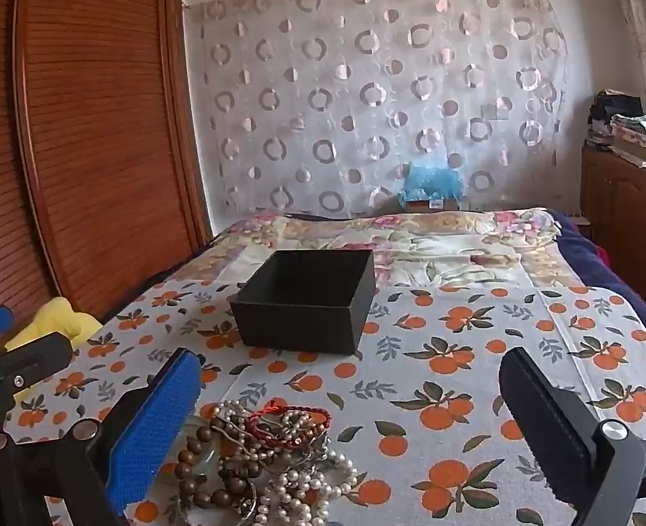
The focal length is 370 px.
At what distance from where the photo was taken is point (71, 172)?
857 millimetres

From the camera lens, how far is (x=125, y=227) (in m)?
1.106

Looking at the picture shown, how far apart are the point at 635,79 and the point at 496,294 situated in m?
2.164

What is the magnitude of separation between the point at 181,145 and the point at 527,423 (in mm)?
1526

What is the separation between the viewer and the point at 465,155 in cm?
198.2

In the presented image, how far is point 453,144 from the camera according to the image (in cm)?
199.3

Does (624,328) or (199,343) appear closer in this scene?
(624,328)

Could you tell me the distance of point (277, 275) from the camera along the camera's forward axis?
1.522ft

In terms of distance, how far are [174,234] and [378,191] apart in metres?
1.286

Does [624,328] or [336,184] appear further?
[336,184]

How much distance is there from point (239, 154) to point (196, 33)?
2.987ft

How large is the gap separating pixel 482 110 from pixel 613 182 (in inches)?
33.77

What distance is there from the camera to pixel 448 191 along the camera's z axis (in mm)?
1983

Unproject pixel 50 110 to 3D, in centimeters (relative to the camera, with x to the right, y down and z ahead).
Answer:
(-76.8, -40.6, 74.1)

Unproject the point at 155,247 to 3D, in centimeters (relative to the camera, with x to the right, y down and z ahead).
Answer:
(-62.2, -5.2, 126.1)

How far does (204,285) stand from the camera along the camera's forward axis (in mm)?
540

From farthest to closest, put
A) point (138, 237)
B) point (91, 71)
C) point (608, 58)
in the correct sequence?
point (608, 58)
point (138, 237)
point (91, 71)

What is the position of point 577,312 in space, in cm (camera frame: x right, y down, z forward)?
(28.3, 5.9, 33.6)

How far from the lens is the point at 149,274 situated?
4.027 ft

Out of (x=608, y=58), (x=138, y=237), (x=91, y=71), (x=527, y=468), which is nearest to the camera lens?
(x=527, y=468)

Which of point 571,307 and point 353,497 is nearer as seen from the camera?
point 353,497

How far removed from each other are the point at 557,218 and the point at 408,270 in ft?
2.413

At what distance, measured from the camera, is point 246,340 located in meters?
0.384
